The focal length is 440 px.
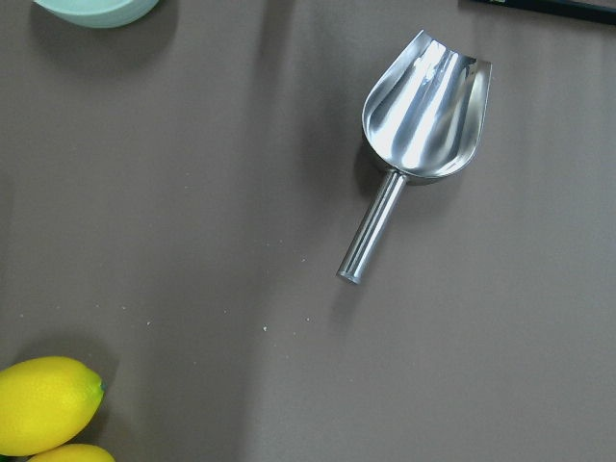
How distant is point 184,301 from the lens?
37.5cm

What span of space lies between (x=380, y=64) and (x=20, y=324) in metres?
0.38

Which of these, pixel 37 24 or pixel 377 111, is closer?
pixel 377 111

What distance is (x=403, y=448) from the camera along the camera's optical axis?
36.2 centimetres

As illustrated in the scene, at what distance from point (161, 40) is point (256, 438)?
14.02 inches

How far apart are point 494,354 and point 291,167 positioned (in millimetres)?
234

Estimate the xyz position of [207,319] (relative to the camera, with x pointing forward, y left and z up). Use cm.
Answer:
(37.3, 8.5, -7.5)

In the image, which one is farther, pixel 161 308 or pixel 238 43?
pixel 238 43

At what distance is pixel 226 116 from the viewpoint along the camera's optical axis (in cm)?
39.6

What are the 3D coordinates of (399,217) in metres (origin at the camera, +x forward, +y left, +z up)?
(0.387, -0.079, 0.011)

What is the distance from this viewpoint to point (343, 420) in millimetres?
365

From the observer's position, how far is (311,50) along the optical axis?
1.330ft

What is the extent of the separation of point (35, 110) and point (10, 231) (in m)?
0.11

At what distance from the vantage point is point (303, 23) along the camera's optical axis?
1.341 feet

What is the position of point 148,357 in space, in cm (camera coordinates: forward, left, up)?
(36.9, 13.3, -10.6)

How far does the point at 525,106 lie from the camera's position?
40.1 centimetres

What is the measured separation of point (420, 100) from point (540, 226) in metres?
0.15

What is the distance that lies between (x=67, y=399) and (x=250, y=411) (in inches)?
5.35

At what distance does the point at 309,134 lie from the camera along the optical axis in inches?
15.56

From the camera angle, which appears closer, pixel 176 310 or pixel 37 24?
pixel 176 310

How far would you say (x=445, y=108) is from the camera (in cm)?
38.2
